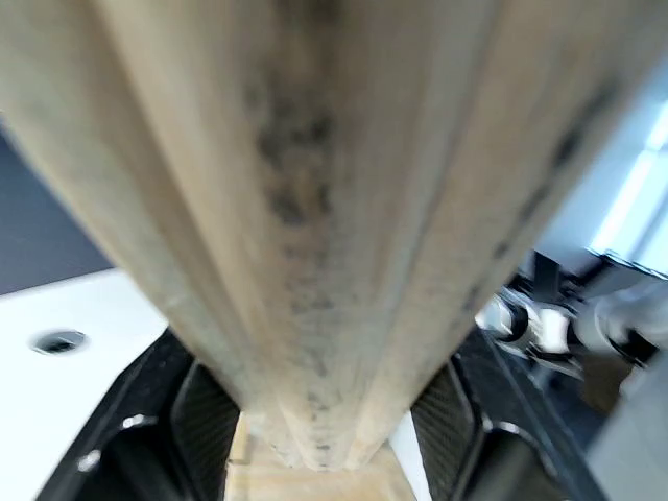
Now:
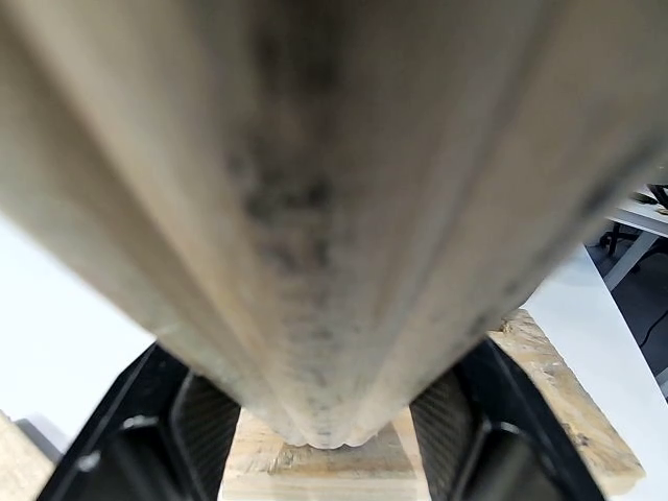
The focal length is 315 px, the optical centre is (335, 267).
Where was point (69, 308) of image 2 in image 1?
[31, 446]
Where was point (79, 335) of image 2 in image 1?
[37, 471]
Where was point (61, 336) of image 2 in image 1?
[23, 471]
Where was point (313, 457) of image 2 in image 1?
out of view
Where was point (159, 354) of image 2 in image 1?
on the gripper
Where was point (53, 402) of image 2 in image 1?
out of view
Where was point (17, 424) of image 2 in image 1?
out of view
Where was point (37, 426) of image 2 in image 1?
out of view
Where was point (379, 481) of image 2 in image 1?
out of view
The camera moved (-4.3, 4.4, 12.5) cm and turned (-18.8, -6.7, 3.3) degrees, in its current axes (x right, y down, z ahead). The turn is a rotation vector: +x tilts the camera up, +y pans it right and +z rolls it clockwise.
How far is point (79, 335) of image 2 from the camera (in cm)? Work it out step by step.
Match in image 1: (37, 471)
Lens distortion: too large to triangulate
Depth ≈ 21.0 cm
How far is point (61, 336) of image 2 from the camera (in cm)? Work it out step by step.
Match in image 1: (23, 471)
Lens distortion: too large to triangulate
Depth ≈ 20.6 cm
